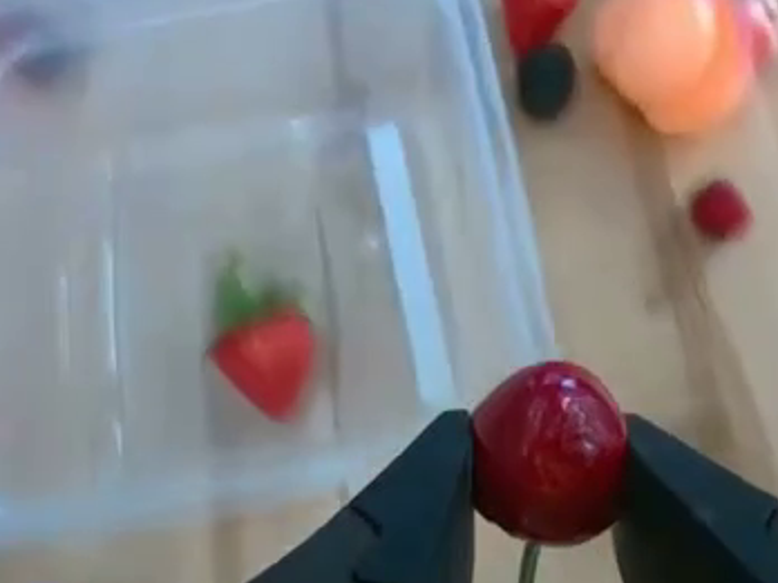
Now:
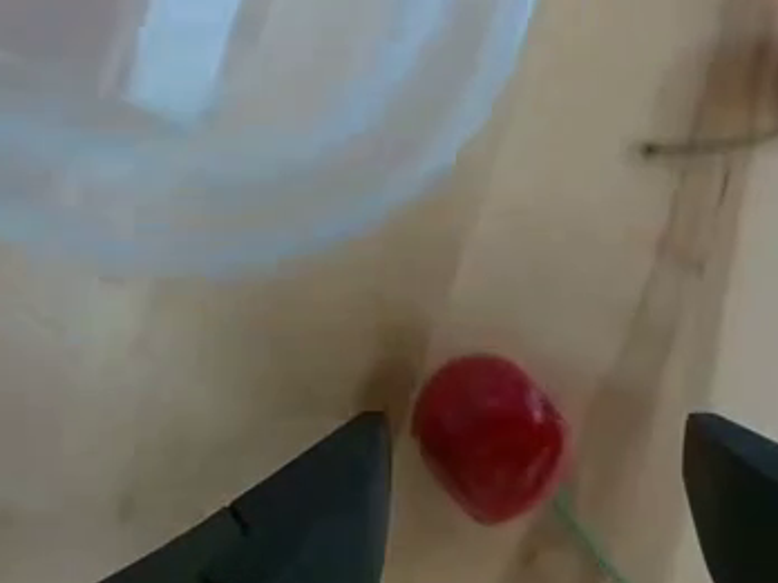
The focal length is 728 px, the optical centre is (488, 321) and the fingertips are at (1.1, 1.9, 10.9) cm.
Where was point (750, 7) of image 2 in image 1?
[655, 201]
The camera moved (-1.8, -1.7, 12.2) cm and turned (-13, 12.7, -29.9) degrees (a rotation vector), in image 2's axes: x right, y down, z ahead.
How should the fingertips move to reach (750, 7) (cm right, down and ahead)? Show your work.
Same point in image 1: (655, 201)
Lens distortion: small
With the camera's turn undone = (655, 201) rotated by (13, -12.7, 29.9) degrees = (582, 99)
Shift in x = 582 − 750 = -168 px
Pixels from centre = 582 − 488 = 94 px
Depth = (focal length × move right − pixels from centre × move ahead) ÷ shift = (728 × (-1.8) − 94 × 12.2) ÷ (-168) = (-1310.4 − 1146.8) ÷ (-168) = -2457.2 ÷ (-168) = 14.6 cm
Right of the camera = (x − centre x) × depth ÷ focal length = (750 − 488) × 14.6 ÷ 728 = 5.3 cm
Down from the camera = (y − centre y) × depth ÷ focal length = (7 − 321) × 14.6 ÷ 728 = -6.3 cm
From the fingertips = (right, down, depth) − fingertips = (5.3, -6.3, 14.6) − (1.1, 1.9, 10.9) = (4.2, -8.2, 3.7) cm
Would closing now pinch that exact spot? no
